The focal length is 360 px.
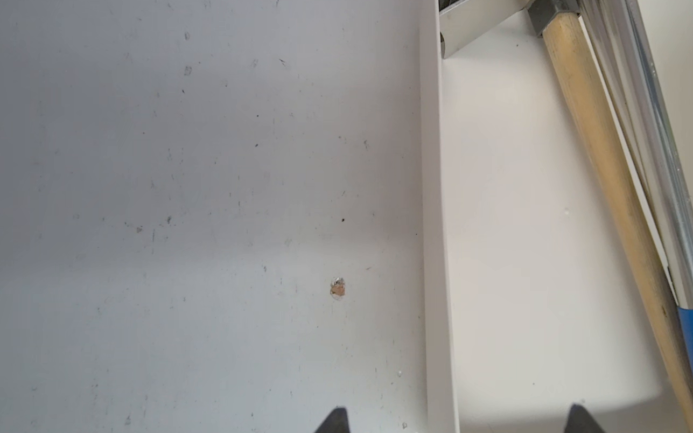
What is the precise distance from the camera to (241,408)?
23.8cm

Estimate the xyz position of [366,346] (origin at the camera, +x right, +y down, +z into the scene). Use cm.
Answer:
(1.7, 8.1, 24.8)

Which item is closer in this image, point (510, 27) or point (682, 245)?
point (682, 245)

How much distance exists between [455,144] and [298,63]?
13.2cm

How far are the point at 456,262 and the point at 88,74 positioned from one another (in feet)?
0.874

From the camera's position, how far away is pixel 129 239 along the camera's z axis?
249 mm

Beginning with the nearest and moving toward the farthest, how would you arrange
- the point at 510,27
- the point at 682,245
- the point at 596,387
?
the point at 682,245
the point at 596,387
the point at 510,27

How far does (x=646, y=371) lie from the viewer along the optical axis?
256 millimetres

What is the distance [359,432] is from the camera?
0.786 ft

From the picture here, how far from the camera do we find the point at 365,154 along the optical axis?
269 millimetres

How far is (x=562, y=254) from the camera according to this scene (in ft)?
0.875

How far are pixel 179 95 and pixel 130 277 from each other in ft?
0.364

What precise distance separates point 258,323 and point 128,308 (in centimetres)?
7.1

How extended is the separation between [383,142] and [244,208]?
4.12 inches

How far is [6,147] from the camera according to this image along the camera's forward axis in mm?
253

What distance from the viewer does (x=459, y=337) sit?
9.97 inches

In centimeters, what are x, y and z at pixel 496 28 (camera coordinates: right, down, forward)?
(13.5, -15.9, 29.7)

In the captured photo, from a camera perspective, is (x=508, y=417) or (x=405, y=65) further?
(x=405, y=65)

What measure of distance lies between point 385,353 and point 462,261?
81 mm

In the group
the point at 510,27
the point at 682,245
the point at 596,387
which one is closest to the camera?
the point at 682,245

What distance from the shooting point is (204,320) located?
0.802 ft

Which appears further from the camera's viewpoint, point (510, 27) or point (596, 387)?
point (510, 27)

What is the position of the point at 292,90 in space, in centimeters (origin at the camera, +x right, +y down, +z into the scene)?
(-3.5, -8.6, 27.3)
